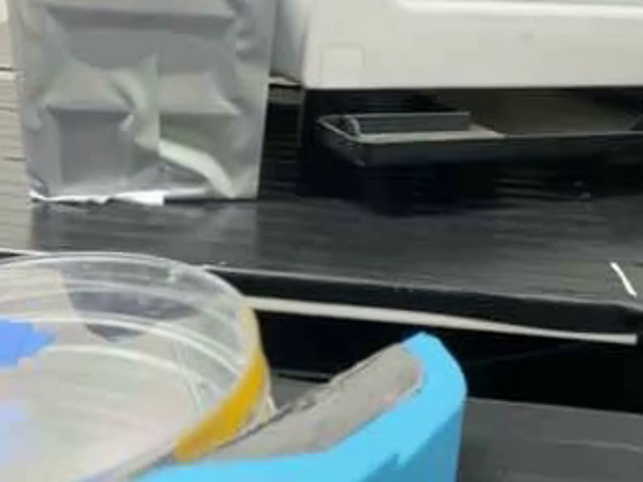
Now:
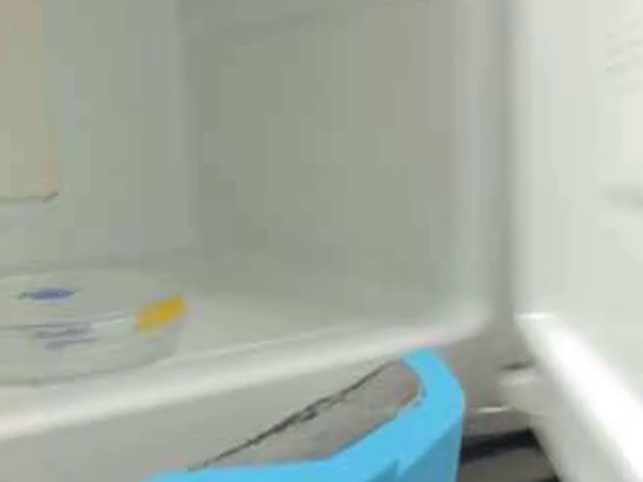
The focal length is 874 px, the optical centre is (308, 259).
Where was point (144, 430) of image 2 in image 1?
[626, 31]
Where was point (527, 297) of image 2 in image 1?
out of view
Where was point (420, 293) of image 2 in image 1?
out of view
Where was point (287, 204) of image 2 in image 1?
out of view
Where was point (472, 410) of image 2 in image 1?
out of view
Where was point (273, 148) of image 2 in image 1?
out of view
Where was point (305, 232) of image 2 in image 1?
out of view
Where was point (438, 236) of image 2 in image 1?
out of view
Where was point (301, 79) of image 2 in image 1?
out of view
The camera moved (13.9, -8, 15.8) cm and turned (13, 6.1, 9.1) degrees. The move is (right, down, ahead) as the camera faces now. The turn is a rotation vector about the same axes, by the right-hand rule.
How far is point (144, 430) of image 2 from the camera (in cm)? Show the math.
Match in image 1: (626, 31)
Lens distortion: small
With the camera's turn undone = (626, 31) rotated by (-13, -6.1, -9.1) degrees = (493, 201)
Parallax in x = 493 - 144 = 349 px
Pixels from centre = 493 - 308 = 185 px
Depth = (focal length * move right - pixels from centre * move ahead) / parallax = (874 * 13.9 - 185 * 15.8) / 349 = (12148.6 - 2923) / 349 = 9225.6 / 349 = 26.4 cm
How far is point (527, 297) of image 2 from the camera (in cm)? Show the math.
Match in image 1: out of view, so can't triangulate
Depth: about 32.1 cm
